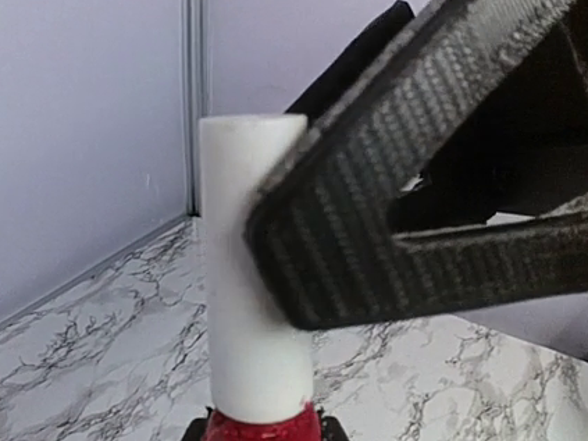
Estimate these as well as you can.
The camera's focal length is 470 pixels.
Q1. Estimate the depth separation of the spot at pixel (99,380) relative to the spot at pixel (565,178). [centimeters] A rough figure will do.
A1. about 39 centimetres

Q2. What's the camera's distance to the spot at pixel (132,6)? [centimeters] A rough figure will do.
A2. about 61 centimetres

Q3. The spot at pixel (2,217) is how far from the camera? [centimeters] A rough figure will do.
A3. about 53 centimetres

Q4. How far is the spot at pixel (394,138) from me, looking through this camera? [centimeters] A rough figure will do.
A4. about 5 centimetres

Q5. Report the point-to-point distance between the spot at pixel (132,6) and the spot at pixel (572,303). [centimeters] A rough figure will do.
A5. about 77 centimetres

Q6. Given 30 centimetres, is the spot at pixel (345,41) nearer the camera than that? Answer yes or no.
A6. no

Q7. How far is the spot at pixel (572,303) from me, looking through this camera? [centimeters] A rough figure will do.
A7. about 60 centimetres

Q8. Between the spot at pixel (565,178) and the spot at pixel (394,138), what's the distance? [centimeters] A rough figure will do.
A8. about 7 centimetres

